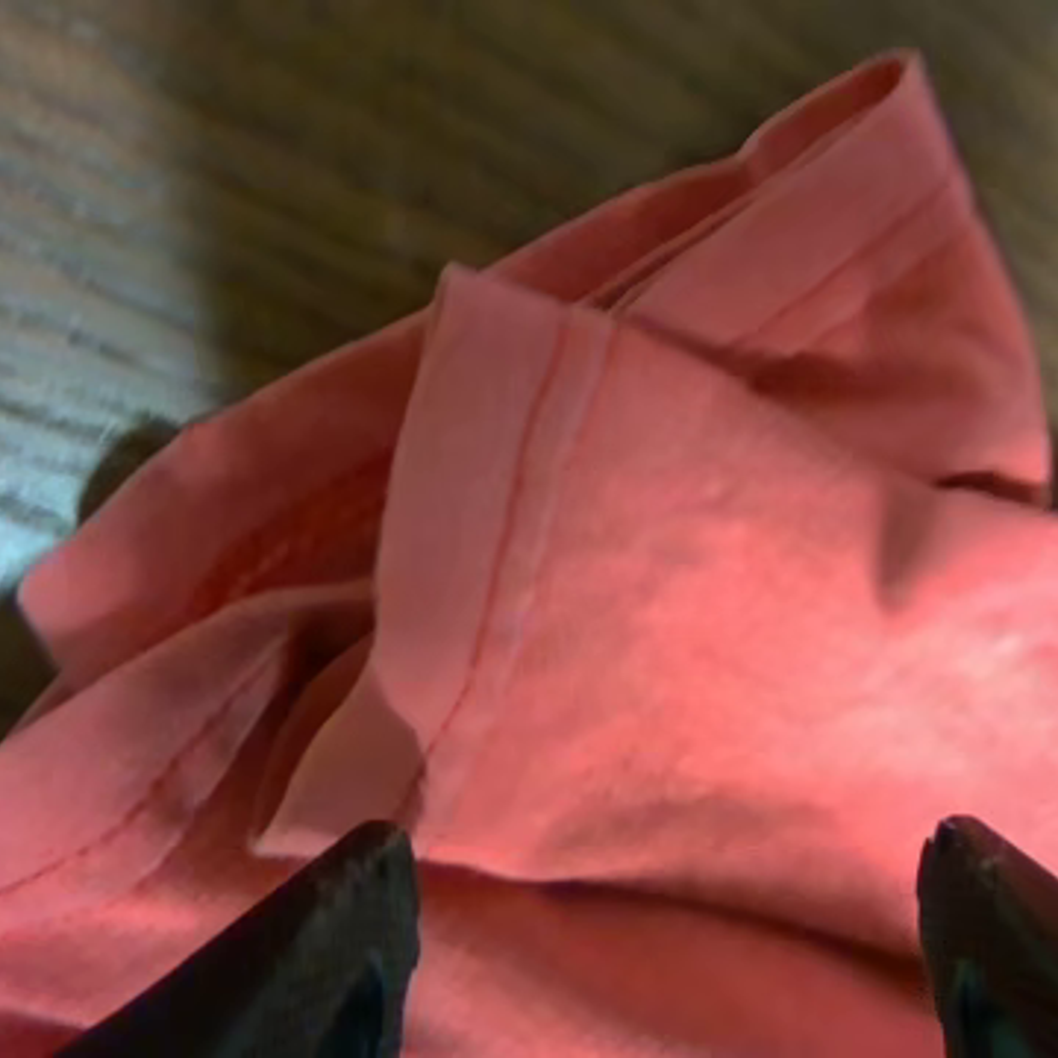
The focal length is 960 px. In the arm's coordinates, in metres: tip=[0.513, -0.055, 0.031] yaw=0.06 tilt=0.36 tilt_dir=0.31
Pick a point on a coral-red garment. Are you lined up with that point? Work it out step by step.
Coral-red garment: at (562, 592)
Going straight down, the gripper lands at: (583, 715)
Error right in the picture ~ -0.002 m
Error up in the picture ~ 0.018 m
Picture right, in the arm's axes = (cos(yaw), sin(yaw)) = (cos(0.06), sin(0.06)) = (0.998, 0.060)
Picture up, in the arm's axes = (-sin(yaw), cos(yaw)) = (-0.060, 0.998)
Move = error right * picture right + error up * picture up = -0.002 * (0.998, 0.060) + 0.018 * (-0.060, 0.998) = (-0.003, 0.018) m
New position = tip + move = (0.513, -0.055) + (-0.003, 0.018) = (0.510, -0.037) m
Distance to move = sqrt((-0.003)**2 + 0.018**2) = 0.018 m
Lined up (within 0.02 m)? 0.018 < 0.02, so yes
